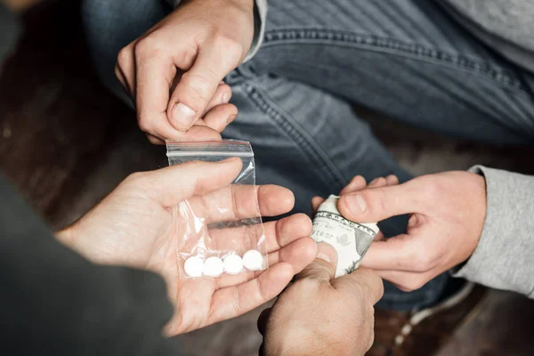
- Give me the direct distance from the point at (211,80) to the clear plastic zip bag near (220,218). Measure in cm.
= 10.0
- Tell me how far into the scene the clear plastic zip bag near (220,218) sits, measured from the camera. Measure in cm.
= 49.0
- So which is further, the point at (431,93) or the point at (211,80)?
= point at (431,93)
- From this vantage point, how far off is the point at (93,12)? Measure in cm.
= 53.2
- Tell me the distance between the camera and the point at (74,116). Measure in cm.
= 72.2
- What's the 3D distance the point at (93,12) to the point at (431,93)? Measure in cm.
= 27.6
